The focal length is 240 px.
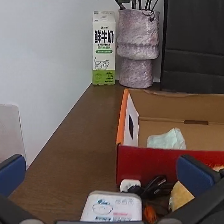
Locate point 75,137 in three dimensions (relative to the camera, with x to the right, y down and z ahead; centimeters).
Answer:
(-7.2, 5.1, 46.2)

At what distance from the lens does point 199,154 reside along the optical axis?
29.1 cm

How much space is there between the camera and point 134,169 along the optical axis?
0.313m

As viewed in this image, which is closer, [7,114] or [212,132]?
[212,132]

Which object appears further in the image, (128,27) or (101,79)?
(101,79)

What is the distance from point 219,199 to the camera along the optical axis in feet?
0.244

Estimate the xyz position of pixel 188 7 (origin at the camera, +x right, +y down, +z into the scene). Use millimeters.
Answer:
(229, -305, 627)

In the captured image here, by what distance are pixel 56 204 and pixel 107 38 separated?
0.547m

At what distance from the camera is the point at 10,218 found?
61mm

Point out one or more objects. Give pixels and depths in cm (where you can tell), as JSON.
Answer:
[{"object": "open cardboard box", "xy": [214, 161]}, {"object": "white tissue pack", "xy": [112, 206], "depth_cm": 24.4}]

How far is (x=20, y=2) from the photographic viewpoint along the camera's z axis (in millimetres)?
790

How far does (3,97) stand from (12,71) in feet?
0.447

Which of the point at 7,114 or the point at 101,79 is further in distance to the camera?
the point at 7,114

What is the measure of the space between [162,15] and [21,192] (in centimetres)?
67.1

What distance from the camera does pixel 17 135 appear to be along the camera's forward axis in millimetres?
1035

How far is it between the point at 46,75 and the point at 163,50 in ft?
1.512

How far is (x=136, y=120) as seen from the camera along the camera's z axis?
0.498 meters

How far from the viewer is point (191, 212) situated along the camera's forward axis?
6.8cm
